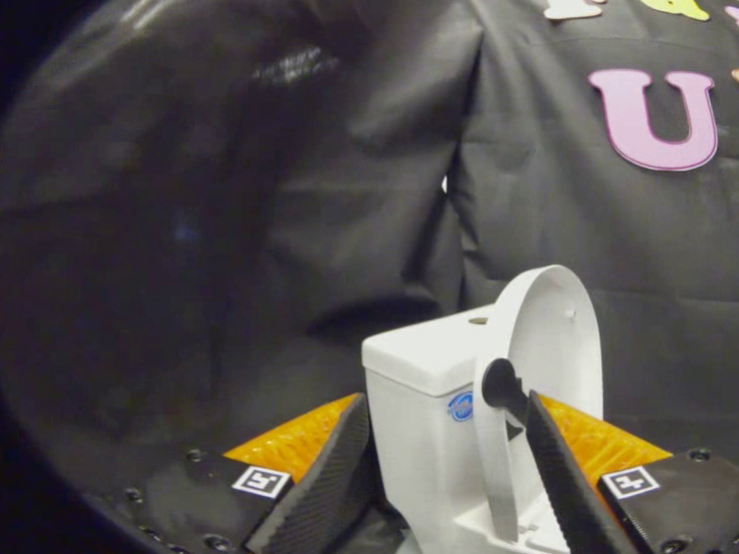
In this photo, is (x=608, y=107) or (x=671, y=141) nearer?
(x=671, y=141)

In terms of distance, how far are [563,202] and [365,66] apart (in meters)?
0.518

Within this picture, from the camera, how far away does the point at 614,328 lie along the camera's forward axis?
0.543 m

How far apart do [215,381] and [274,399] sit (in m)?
0.083

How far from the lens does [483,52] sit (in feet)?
2.088

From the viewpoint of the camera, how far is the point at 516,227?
0.652m

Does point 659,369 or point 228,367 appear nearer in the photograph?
point 228,367

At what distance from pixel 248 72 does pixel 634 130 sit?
29.34 inches

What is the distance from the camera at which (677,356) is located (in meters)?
0.443

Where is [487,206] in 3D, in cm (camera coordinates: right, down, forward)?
(25.4, -18.2, 67.0)

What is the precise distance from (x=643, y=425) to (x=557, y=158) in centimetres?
76.9

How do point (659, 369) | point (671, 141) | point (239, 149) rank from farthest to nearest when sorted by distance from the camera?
point (659, 369) > point (671, 141) > point (239, 149)

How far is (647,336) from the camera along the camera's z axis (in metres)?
0.492

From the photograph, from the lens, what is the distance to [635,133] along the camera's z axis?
1.506ft

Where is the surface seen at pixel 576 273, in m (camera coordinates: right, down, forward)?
(0.434, -0.009, 0.592)

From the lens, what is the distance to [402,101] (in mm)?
516

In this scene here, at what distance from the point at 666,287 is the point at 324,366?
2.189 ft

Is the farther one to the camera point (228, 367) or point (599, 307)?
point (599, 307)

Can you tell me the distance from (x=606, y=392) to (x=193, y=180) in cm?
88.7

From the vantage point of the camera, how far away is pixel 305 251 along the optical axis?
415 millimetres

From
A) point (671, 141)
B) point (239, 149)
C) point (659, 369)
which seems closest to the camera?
point (239, 149)

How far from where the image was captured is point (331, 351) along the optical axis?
437mm

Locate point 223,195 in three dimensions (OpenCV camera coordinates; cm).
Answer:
(-18.4, -10.9, 36.0)
